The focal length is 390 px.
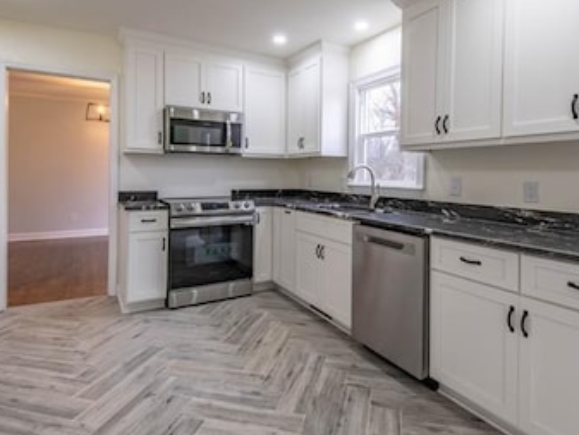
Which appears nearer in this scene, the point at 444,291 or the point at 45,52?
the point at 444,291

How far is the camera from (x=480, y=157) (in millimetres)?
2560

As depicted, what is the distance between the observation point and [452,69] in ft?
7.65

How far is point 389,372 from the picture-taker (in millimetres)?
2558

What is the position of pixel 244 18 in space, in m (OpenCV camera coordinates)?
(-0.37, -1.73, 3.22)

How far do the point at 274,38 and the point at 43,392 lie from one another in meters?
3.30

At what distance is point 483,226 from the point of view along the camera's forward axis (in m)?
2.33

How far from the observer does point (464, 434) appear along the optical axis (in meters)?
1.95

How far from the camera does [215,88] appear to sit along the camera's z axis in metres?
4.00

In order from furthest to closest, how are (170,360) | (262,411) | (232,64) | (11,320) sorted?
(232,64), (11,320), (170,360), (262,411)

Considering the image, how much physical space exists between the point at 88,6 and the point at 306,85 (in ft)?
6.77

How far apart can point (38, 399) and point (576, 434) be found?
2598 mm

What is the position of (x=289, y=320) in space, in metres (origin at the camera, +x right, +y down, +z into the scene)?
(0.02, 0.85, 3.42)

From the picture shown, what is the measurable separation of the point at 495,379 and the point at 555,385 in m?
0.29

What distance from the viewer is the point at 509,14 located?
6.51 feet

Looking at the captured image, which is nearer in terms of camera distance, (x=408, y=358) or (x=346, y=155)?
(x=408, y=358)

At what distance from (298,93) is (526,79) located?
262cm

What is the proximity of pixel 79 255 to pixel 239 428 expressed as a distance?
186 inches

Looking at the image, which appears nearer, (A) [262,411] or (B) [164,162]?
(A) [262,411]

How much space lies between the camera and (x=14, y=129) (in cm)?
679

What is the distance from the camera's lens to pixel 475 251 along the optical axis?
6.34ft

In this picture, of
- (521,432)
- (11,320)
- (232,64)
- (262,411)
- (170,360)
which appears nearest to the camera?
(521,432)

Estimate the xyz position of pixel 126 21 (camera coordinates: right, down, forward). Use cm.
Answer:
(-142, -175, 337)
